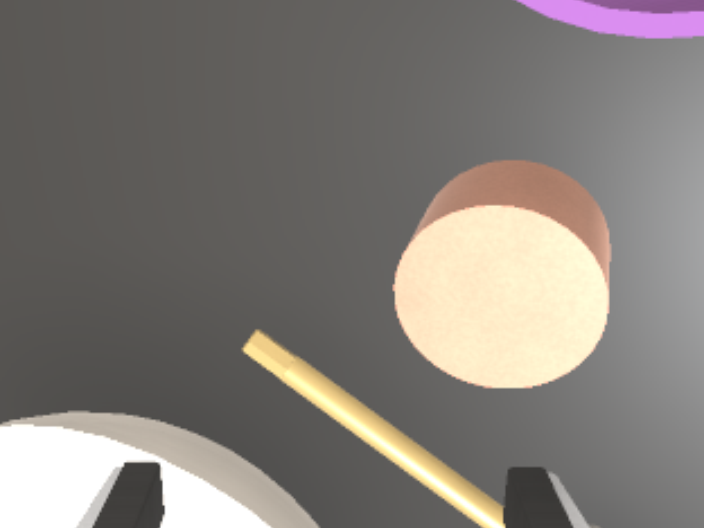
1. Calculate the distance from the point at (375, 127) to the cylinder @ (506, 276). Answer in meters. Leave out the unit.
0.038
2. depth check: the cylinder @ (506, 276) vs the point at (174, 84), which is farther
point at (174, 84)
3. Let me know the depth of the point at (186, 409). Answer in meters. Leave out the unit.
0.186
